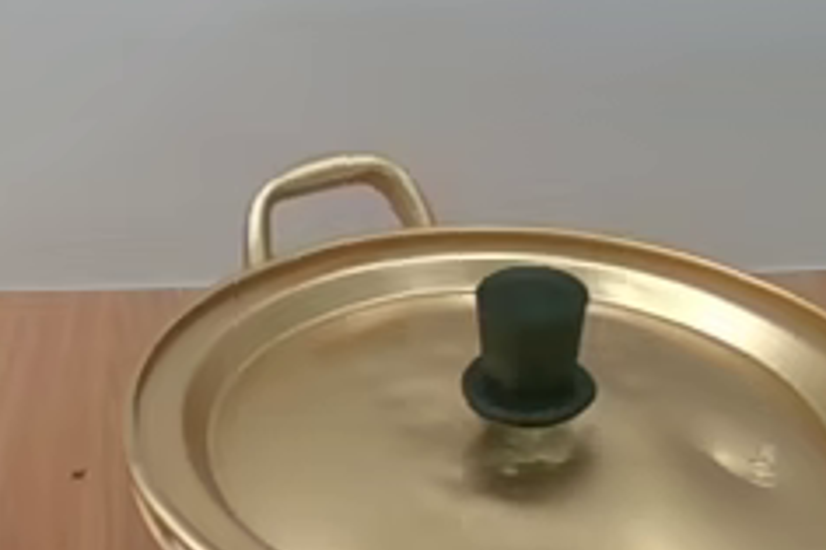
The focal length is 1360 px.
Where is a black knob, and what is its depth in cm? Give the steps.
Pixel: (526, 383)
Endpoints: (528, 267), (528, 425)
Apparent size = 425 - 267 = 158 px
Actual size ≈ 3.2 cm
Depth = focal length × actual size / apparent size = 1360 × 3.2 / 158 = 27.5 cm
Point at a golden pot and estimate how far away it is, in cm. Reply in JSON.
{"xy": [540, 520], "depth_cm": 25.5}
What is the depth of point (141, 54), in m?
0.456
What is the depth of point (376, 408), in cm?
28.8
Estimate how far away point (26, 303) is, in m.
0.491
